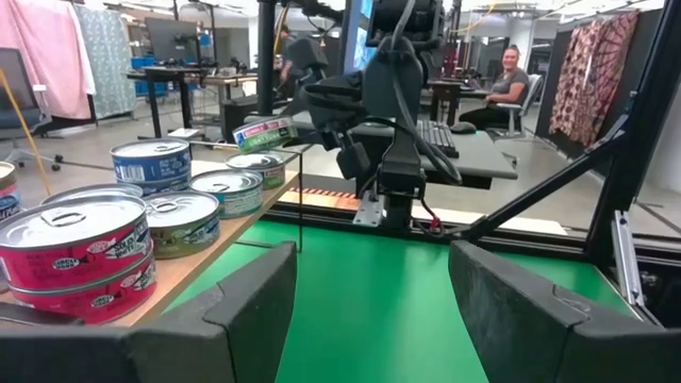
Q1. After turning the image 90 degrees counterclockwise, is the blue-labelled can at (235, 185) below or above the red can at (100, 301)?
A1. above

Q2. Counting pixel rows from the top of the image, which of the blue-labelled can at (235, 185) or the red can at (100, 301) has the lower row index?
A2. the blue-labelled can

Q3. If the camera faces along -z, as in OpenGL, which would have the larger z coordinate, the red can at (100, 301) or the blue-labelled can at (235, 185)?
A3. the red can

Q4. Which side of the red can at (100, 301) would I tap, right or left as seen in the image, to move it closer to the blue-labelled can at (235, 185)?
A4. left

